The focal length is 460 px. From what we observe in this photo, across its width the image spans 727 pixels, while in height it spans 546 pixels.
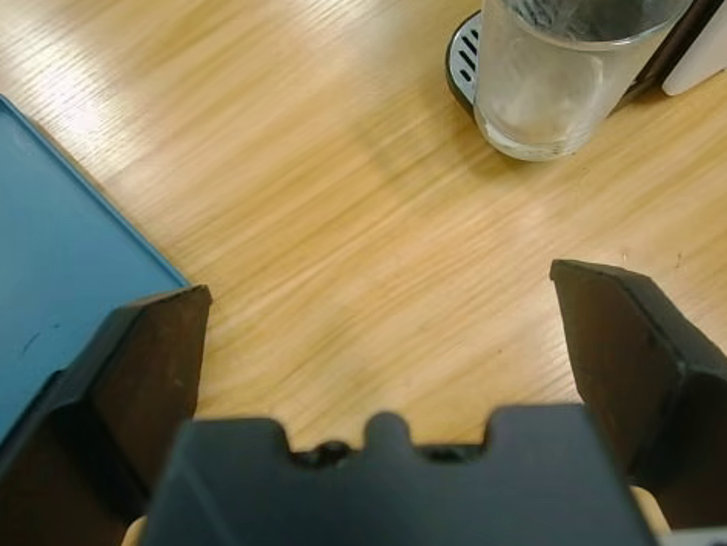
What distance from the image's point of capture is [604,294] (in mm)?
95

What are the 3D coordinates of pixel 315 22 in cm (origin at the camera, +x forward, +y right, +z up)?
(30.0, -2.9, 15.3)

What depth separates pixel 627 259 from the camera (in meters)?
0.237

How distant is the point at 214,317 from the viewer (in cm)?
25.8

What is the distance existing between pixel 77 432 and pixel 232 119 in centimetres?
24.9

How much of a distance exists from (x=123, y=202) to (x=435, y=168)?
0.186 m

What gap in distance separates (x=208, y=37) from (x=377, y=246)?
0.579 ft

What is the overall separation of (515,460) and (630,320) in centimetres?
5.2

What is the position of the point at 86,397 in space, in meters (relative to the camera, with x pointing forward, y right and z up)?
(0.072, -0.044, -0.020)

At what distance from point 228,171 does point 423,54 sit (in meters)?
0.135

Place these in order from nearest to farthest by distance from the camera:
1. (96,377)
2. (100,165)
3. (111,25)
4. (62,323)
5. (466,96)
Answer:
1. (96,377)
2. (466,96)
3. (62,323)
4. (100,165)
5. (111,25)

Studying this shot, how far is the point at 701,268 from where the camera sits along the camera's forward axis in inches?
9.11

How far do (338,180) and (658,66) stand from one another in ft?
0.561

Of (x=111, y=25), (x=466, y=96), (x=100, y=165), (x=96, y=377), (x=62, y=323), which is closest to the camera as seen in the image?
(x=96, y=377)

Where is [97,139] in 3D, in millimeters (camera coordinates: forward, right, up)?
(297, -164, 82)

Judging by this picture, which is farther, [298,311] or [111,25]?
[111,25]

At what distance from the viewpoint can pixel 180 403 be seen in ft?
0.333

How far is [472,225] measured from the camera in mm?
253

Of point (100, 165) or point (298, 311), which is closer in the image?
point (298, 311)

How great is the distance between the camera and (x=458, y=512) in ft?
0.144

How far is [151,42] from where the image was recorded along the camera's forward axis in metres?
0.311

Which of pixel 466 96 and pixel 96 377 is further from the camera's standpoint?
pixel 466 96

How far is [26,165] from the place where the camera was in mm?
296
